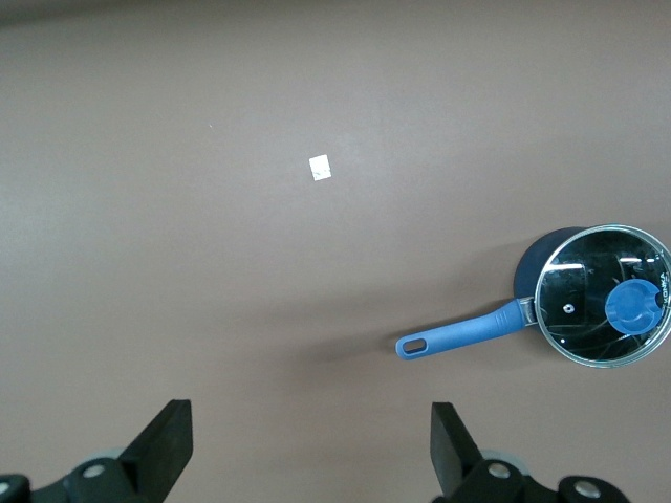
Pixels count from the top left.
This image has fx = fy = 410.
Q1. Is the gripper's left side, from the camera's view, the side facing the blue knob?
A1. no

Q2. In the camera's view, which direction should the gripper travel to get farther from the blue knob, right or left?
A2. left

